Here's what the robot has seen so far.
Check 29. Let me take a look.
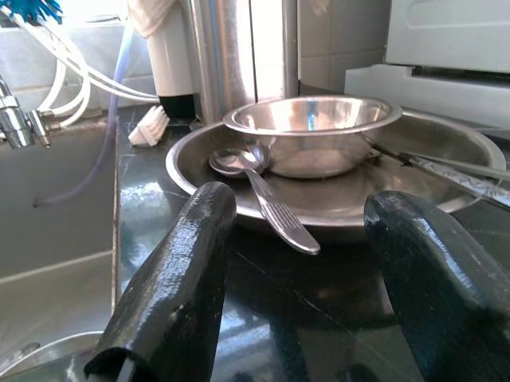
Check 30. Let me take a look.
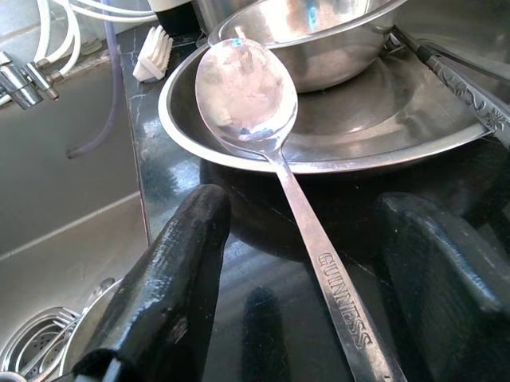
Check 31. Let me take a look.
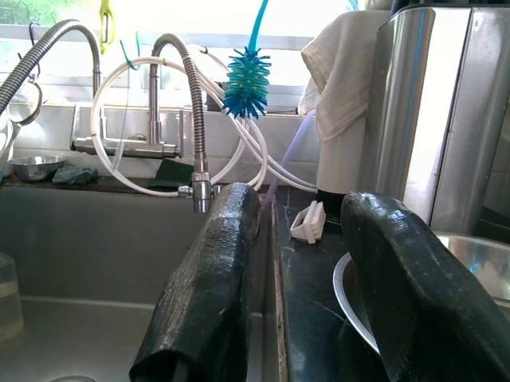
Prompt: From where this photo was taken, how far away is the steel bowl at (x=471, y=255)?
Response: 26.2 cm.

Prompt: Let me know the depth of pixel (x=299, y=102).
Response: 55.4 cm.

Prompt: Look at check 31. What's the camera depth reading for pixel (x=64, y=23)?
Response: 41.5 cm.

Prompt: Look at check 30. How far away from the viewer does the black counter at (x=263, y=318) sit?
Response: 10.1 cm.

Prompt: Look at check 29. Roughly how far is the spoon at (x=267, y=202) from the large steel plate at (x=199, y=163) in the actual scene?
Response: 10.0 cm.

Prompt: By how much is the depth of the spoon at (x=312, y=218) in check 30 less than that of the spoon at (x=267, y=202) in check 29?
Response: 5.6 cm.

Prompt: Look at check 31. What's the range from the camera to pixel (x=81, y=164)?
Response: 56.7 cm.

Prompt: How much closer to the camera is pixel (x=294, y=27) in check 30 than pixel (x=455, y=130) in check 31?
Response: 7.3 cm.

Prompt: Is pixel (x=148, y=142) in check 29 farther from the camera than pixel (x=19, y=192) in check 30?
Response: Nope.

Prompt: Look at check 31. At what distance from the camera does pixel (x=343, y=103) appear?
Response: 39.9 cm.

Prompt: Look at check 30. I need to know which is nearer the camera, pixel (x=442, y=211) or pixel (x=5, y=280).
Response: Pixel (x=442, y=211).

